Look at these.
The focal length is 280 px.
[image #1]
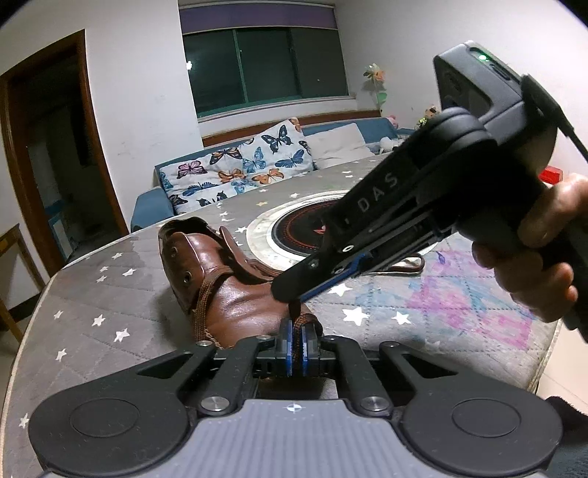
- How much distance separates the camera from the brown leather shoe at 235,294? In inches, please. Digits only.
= 8.3
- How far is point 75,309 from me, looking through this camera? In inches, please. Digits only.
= 12.9
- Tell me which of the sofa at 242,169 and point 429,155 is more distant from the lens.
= sofa at 242,169
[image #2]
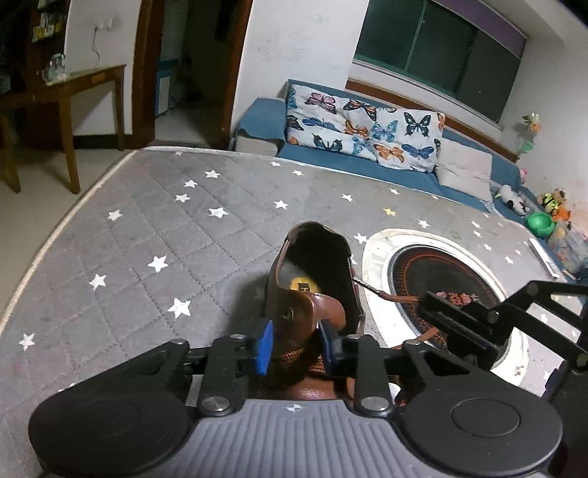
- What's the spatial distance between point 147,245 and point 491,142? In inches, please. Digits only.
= 117.7
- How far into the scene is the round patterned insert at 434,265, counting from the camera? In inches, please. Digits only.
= 15.8
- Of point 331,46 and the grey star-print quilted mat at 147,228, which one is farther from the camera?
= point 331,46
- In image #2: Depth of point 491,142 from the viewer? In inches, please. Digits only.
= 79.9
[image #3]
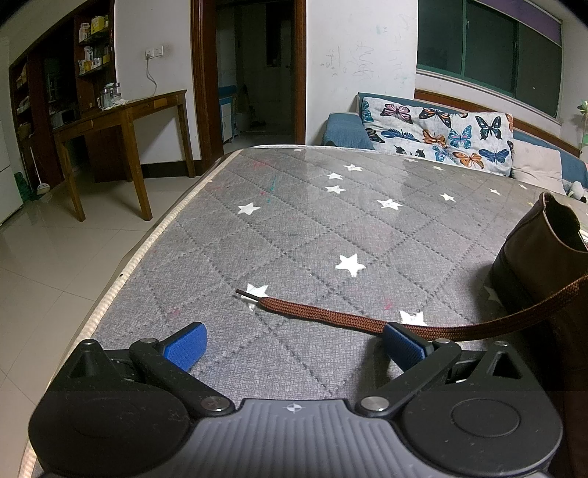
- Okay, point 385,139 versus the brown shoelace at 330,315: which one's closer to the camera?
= brown shoelace at 330,315
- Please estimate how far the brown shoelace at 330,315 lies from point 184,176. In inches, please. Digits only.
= 97.6
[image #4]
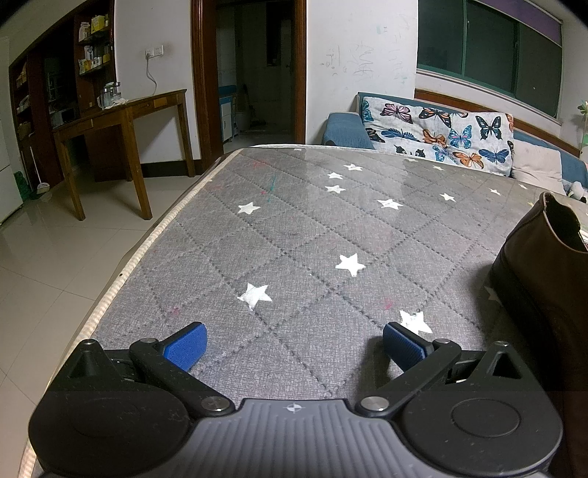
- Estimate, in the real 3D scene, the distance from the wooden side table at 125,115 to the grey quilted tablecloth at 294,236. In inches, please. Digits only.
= 61.6
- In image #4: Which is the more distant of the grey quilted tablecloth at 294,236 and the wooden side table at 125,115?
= wooden side table
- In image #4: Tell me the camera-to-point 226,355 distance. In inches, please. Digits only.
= 5.7
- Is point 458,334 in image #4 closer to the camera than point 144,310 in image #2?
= Yes.
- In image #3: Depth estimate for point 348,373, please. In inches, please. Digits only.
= 5.4
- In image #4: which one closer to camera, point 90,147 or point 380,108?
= point 380,108
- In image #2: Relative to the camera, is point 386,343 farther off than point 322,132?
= No.
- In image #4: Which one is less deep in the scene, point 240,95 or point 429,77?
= point 429,77
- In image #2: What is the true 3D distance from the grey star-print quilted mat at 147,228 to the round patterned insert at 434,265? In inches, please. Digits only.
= 16.9
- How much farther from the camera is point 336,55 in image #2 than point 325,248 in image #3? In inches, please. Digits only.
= 50.7
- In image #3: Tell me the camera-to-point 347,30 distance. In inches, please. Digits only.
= 53.7
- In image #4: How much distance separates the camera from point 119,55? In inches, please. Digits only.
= 59.7
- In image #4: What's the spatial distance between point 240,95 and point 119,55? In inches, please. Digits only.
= 79.4
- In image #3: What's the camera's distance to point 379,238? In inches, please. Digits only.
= 9.4
